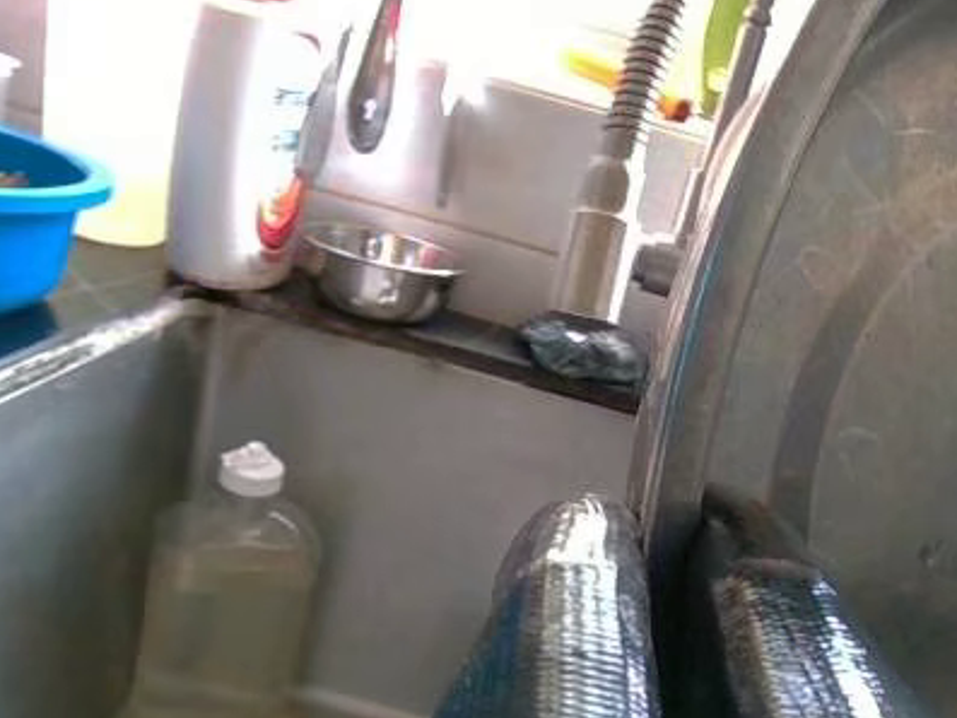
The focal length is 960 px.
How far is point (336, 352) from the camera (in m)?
0.50
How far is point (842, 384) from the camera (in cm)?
13.4
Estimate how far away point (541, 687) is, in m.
0.06
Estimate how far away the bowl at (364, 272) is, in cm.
51.4
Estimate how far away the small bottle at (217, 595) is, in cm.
46.2
